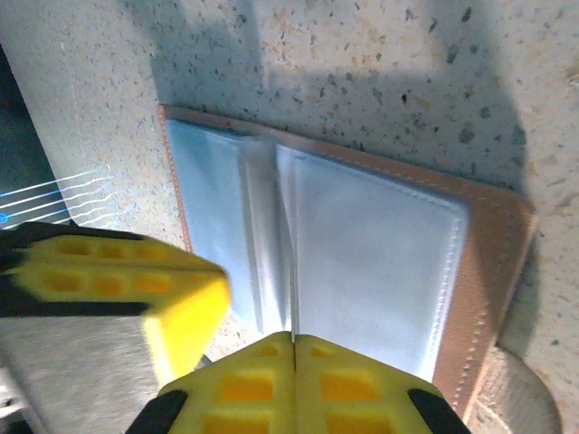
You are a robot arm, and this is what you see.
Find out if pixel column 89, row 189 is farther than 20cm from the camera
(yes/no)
Yes.
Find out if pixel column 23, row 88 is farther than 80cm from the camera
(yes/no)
No.
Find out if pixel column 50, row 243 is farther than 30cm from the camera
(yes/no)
No.
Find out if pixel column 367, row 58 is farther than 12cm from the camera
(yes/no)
No.
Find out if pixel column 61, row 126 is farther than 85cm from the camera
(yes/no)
No.
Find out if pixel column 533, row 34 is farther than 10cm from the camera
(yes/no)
No.
